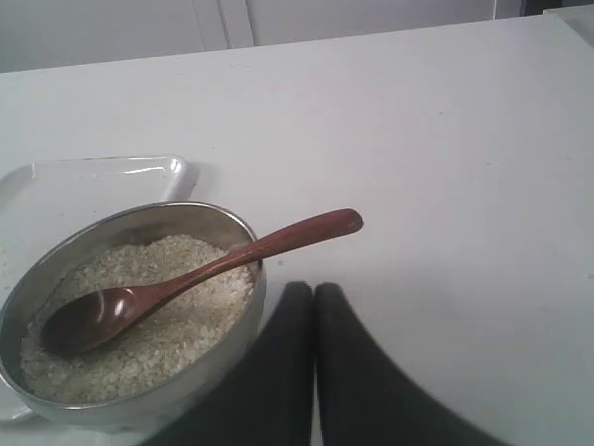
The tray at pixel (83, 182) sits 42.8cm from the gripper's fingertips.
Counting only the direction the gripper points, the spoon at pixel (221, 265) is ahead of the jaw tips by 12.9cm.
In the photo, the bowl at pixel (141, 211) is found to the left of the gripper.
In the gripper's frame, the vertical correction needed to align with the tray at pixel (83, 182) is 9.0cm down.
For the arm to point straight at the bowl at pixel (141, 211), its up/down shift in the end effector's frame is 5.4cm down.
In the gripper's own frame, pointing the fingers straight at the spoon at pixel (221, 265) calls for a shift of 4.5cm to the left and 5.8cm down.
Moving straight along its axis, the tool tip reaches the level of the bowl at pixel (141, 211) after 19.5cm.
